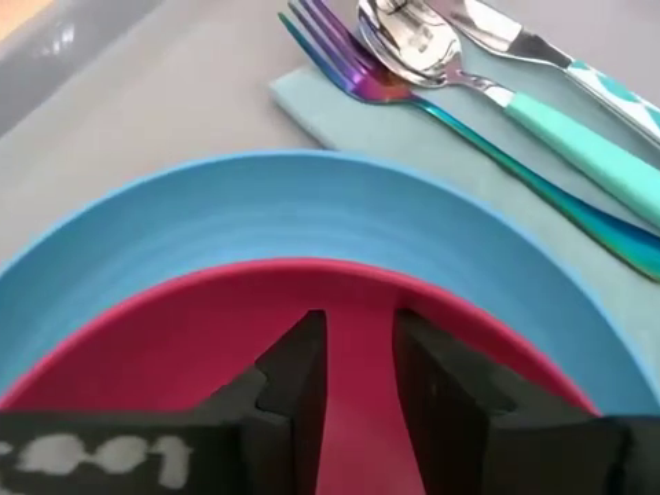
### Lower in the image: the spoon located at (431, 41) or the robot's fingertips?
the robot's fingertips

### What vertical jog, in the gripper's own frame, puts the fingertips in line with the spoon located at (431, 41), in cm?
up by 7.8 centimetres

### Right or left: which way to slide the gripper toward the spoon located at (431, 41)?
right

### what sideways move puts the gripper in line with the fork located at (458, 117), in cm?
right by 5.2 centimetres

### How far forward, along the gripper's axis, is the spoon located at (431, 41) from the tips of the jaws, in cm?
approx. 14.0 centimetres

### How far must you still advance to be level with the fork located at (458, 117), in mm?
approx. 120 millimetres

